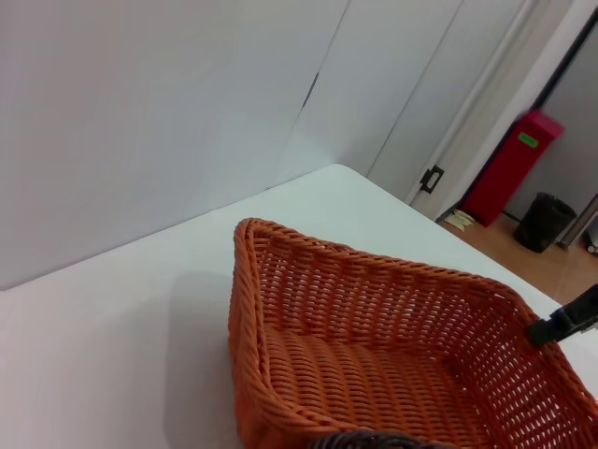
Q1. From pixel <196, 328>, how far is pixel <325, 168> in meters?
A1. 0.476

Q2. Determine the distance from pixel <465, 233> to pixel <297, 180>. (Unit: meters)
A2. 2.466

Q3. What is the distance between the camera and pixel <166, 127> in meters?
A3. 0.484

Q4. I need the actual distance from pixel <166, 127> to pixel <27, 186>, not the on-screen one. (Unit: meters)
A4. 0.132

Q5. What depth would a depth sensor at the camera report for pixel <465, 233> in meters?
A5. 3.098

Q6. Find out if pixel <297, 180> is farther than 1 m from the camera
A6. No.

